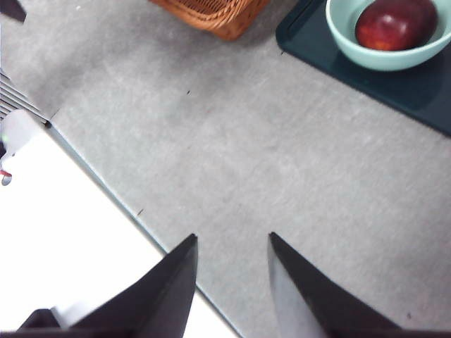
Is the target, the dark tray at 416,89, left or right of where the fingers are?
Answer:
Right, as far as I can tell.
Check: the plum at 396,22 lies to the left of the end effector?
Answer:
No
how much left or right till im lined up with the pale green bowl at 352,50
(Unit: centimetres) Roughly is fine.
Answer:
Approximately 11 centimetres right.
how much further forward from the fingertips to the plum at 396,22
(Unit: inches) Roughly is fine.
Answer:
It's 8 inches.
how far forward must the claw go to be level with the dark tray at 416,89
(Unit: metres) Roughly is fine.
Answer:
0.21 metres or so.
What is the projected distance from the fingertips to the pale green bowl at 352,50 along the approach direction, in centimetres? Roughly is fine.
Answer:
Around 20 centimetres to go.
